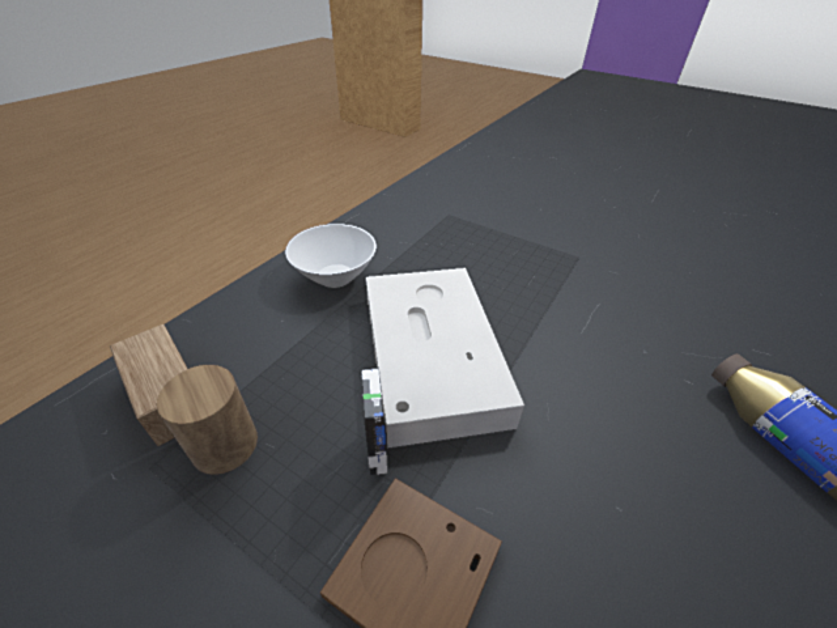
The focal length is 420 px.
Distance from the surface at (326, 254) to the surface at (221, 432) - 278mm
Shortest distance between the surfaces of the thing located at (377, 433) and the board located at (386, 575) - 11mm
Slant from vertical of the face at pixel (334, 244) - 37 deg
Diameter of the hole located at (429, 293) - 30mm
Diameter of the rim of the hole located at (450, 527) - 7mm
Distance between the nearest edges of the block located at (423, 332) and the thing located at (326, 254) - 12mm
